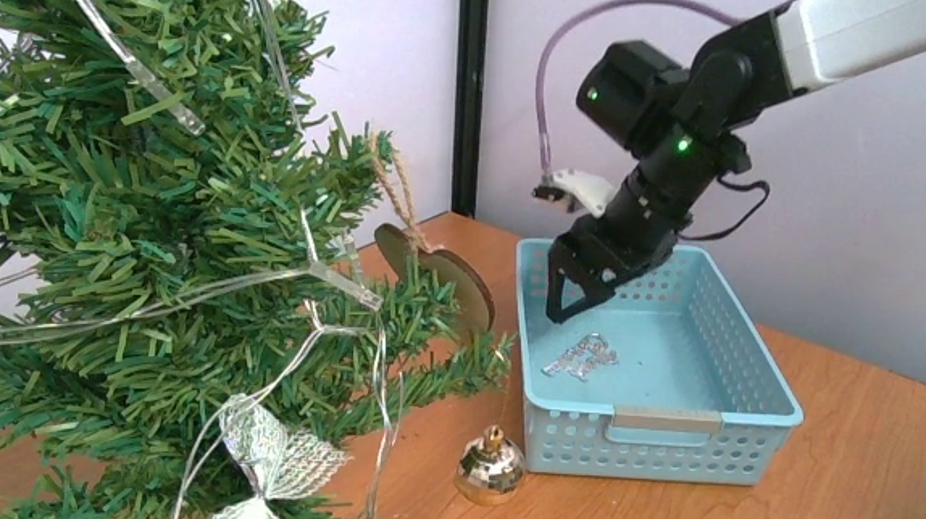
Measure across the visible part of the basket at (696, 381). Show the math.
True span ≈ 24.3 cm
Edge pixels: (523, 357), (777, 368)
Span in the image = √((777 − 523)² + (368 − 357)²) = 254 px
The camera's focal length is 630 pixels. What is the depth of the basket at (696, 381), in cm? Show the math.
Distance from the camera = focal length × true span ÷ span in the image = 630 × 24.3 ÷ 254 = 60.3 cm
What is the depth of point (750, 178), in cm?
74.8
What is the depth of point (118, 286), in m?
0.18
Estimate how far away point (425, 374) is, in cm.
30.8
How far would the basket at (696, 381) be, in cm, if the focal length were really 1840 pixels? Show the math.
Distance from the camera = focal length × true span ÷ span in the image = 1840 × 24.3 ÷ 254 = 176.0 cm
